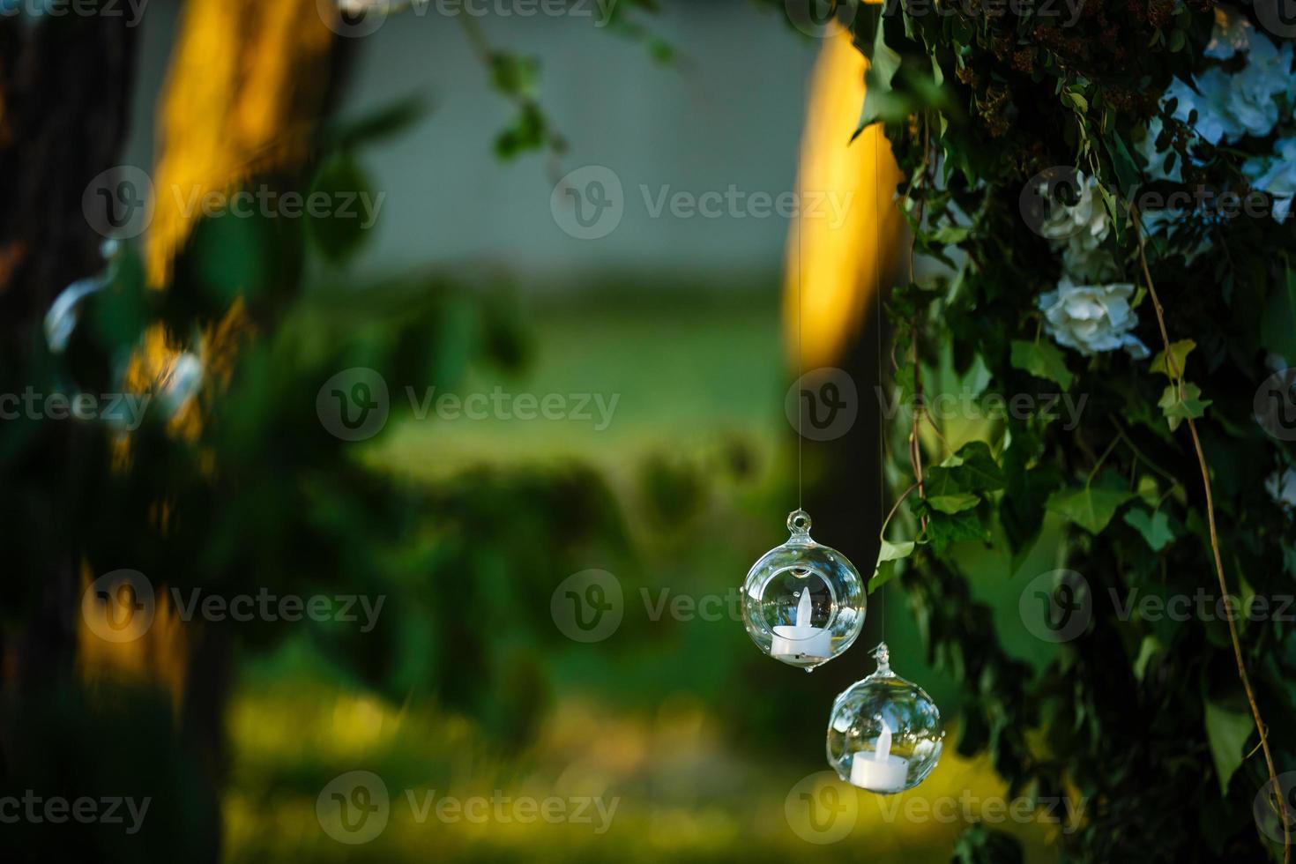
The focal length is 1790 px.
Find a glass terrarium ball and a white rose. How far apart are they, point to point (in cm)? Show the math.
Glass terrarium ball: at (802, 600), depth: about 114.4 cm
White rose: at (1092, 317), depth: about 116.8 cm
Offset in the image plane: about 26.4 cm
Depth offset = 116.8 - 114.4 = 2.4 cm
Straight-line distance = sqrt(offset in the image plane^2 + depth offset^2) = sqrt(26.4^2 + 2.4^2) = 26.5 cm
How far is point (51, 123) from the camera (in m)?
1.707
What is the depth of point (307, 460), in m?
1.080
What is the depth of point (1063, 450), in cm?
125.4
